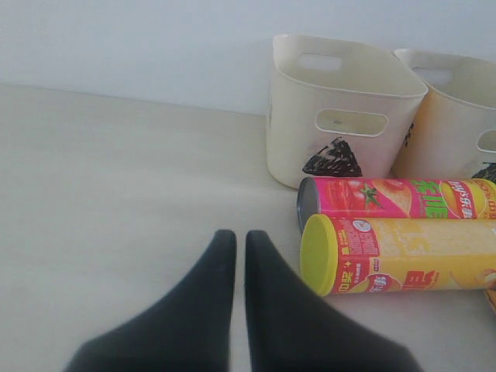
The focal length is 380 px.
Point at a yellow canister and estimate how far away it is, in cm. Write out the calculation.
Position in the image: (350, 255)
Opposite edges: (398, 219), (398, 290)
Size in the image = 290 - 219 = 71 px
Actual size: about 5.9 cm
Depth = focal length * actual size / size in the image = 380 * 5.9 / 71 = 31.6 cm
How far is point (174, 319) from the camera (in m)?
0.067
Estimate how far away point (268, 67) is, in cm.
62.7
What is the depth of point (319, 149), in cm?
43.6
